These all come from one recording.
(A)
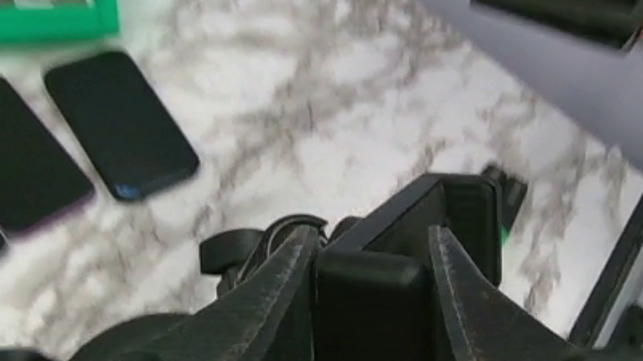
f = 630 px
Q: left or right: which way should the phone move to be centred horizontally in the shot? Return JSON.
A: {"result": "right"}
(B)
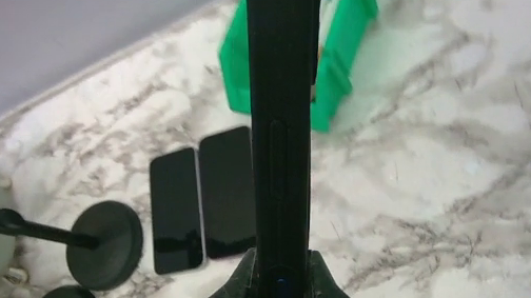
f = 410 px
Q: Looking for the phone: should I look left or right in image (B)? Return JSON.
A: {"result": "left"}
